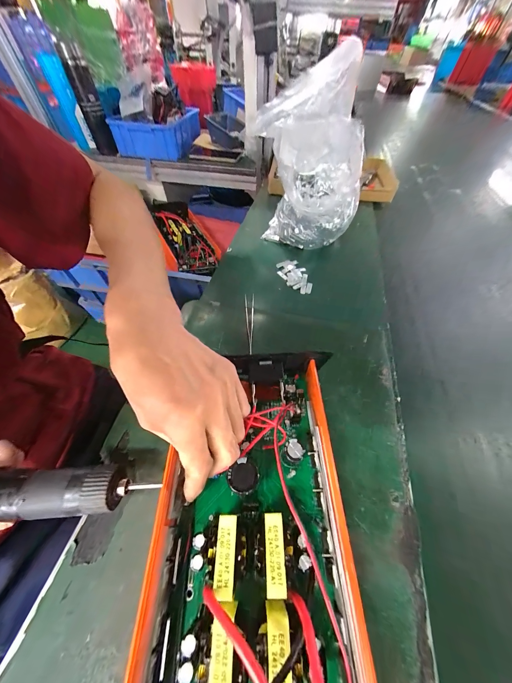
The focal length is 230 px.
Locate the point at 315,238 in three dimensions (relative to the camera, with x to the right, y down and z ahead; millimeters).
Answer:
(108, -186, 409)

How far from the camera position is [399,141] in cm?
143.8

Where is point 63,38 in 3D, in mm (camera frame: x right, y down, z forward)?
(-444, -701, 522)

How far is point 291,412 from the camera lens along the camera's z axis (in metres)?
0.229

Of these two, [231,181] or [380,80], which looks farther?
[380,80]

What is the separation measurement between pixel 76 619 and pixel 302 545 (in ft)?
0.570

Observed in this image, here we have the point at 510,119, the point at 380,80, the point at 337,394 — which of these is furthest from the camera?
the point at 380,80

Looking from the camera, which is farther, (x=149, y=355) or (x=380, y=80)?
(x=380, y=80)

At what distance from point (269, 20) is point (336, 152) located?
0.239 meters

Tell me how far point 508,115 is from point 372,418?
1962 millimetres

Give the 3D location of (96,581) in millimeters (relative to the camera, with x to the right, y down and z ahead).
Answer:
(-124, 186, 176)

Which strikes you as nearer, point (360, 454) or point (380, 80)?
point (360, 454)

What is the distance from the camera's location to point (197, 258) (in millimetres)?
674

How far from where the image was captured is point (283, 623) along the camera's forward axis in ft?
0.428

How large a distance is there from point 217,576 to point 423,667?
0.151 m

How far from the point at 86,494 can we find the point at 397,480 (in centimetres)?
26.9

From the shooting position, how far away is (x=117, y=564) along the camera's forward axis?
181 mm

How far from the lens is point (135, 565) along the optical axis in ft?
0.594

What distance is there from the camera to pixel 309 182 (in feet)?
1.336

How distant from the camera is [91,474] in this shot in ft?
0.609

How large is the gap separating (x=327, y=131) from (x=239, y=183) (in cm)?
42.9

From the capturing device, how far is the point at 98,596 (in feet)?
0.562

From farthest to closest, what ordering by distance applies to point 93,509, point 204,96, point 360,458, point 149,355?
point 204,96
point 360,458
point 93,509
point 149,355
